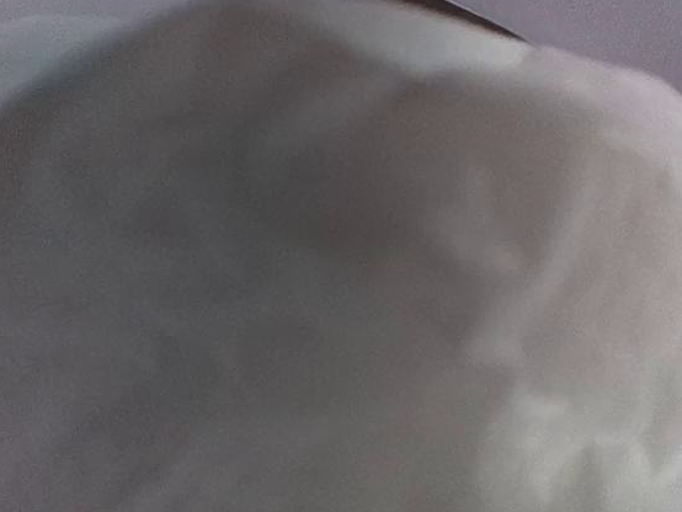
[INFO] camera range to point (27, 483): 13 centimeters
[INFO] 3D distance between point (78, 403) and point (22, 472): 4 centimeters
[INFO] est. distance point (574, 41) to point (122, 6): 51 centimeters
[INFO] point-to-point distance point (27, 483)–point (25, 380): 5 centimeters
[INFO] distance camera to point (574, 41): 42 centimeters
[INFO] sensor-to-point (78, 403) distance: 15 centimeters
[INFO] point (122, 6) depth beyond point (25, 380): 14 centimeters
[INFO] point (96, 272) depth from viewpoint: 19 centimeters
